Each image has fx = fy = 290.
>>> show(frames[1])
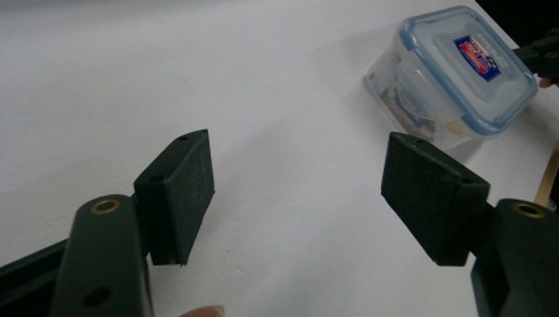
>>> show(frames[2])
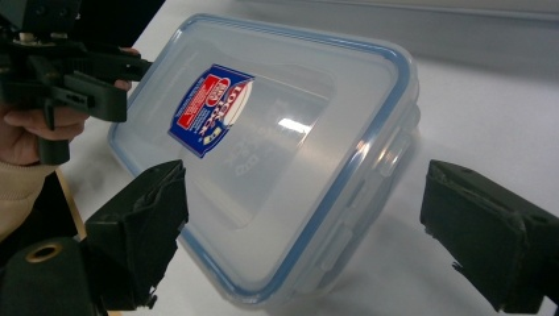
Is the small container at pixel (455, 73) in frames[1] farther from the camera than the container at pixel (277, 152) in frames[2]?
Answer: Yes
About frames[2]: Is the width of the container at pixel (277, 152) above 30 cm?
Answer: No
